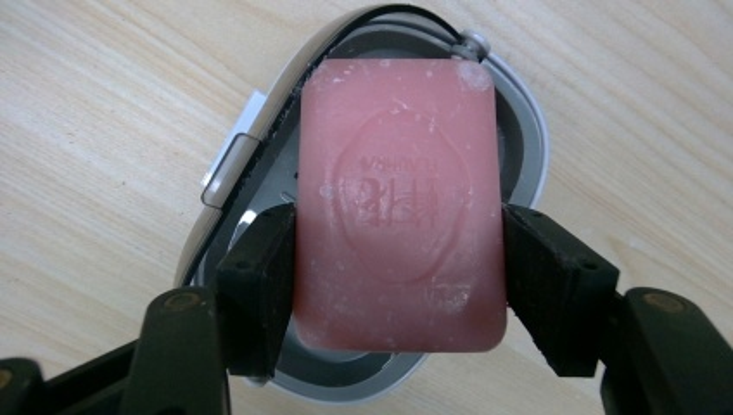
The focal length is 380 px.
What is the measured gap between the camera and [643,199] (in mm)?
172

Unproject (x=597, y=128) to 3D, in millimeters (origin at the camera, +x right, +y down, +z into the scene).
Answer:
(102, -34, 164)

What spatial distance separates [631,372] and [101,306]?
0.657ft

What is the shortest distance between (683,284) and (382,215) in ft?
0.59

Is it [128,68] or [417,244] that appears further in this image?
[128,68]

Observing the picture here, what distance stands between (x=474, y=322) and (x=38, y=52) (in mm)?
190

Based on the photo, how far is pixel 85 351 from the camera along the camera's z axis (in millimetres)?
176

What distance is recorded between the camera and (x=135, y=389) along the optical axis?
50 mm

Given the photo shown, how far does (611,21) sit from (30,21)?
23.4 cm

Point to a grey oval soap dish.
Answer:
[526,130]

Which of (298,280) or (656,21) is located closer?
(298,280)

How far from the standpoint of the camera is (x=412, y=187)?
89 mm

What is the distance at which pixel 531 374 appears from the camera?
0.19 meters

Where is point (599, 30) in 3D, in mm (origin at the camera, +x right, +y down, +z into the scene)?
(97, -74, 155)

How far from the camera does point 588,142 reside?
0.542ft

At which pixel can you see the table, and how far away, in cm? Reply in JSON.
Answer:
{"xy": [104, 104], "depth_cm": 15.4}

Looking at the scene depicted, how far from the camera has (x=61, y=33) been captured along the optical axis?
148mm

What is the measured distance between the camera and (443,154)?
9.0 centimetres

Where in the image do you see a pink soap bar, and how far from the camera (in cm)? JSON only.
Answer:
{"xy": [398, 203], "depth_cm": 8.8}

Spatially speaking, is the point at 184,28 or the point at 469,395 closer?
the point at 184,28
